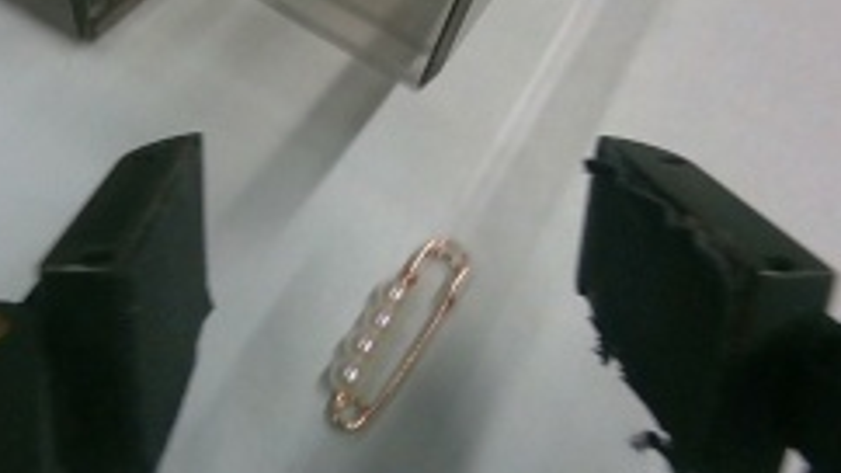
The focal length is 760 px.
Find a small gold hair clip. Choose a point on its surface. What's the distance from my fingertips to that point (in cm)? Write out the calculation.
Where the fingertips would meet: at (395, 210), depth ≈ 11.2 cm
Small gold hair clip: at (366, 387), depth ≈ 12.0 cm
Ahead = object depth - fingertip depth = 12.0 - 11.2 = 0.8 cm
Right of the fingertips ≈ -0.4 cm
Down from the fingertips ≈ 2.9 cm
Total distance = √(ahead² + right² + down²) = √(0.8² + (-0.4)² + 2.9²) = 3.0 cm
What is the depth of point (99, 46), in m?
0.155
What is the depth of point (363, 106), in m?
0.153
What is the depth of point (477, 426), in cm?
11.8
